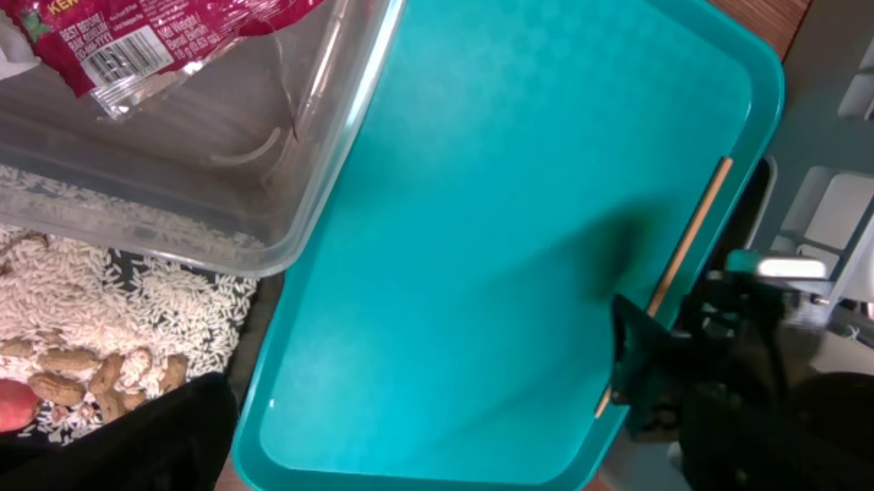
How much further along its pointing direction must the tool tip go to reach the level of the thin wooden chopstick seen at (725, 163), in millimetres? It's 279 mm.
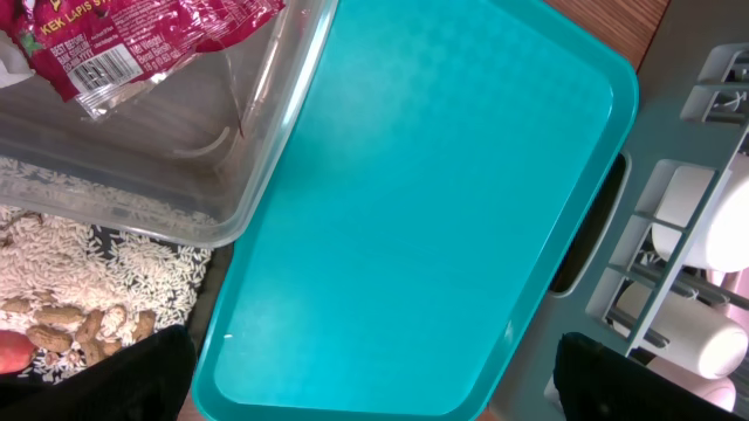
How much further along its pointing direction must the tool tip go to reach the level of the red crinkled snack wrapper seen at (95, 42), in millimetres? It's 143 mm.
